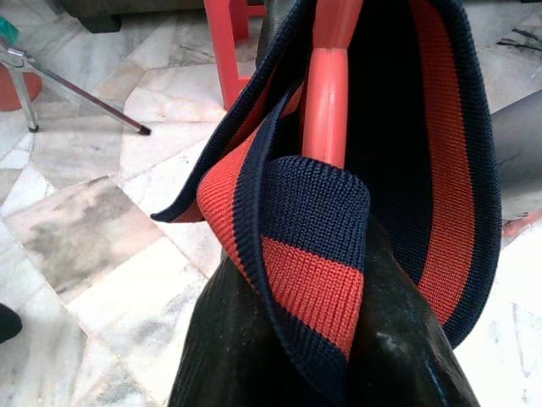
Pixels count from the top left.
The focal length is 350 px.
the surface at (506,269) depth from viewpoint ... 31.3 in
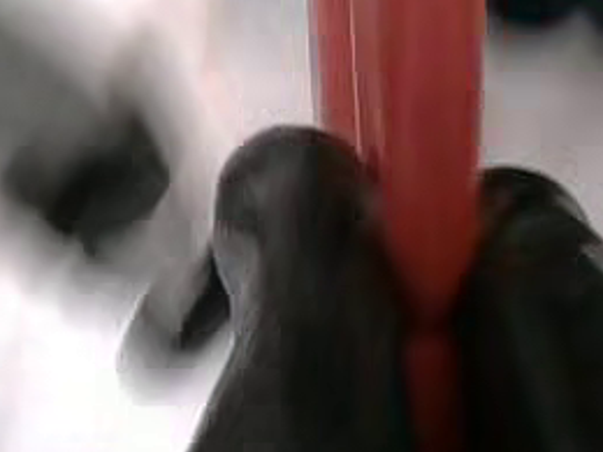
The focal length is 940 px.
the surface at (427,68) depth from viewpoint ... 2.8 in
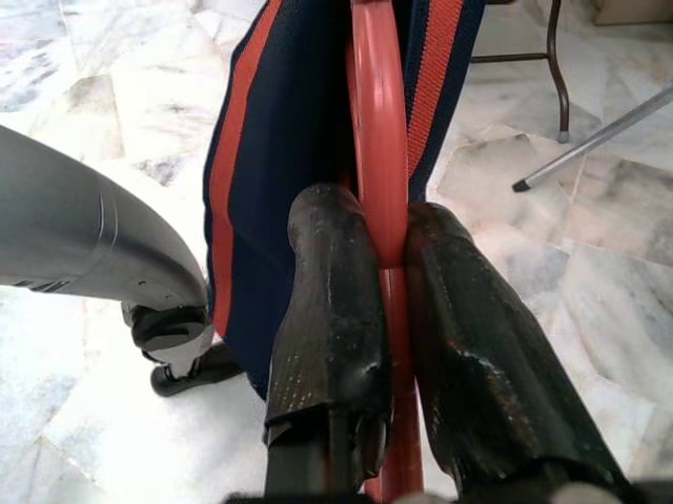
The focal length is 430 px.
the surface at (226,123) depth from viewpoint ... 6.0 in
